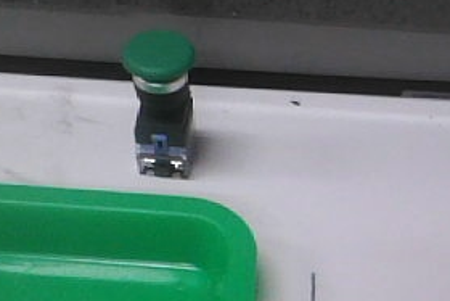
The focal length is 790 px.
- How wide does the green button measure?
A. 4 cm B. 12 cm C. 7 cm
- A.
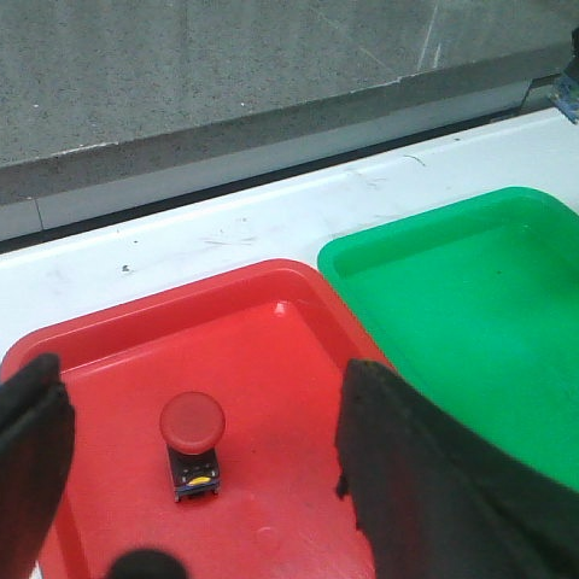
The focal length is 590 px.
- How wide does the red button measure?
A. 1 cm B. 4 cm C. 2 cm
- B.
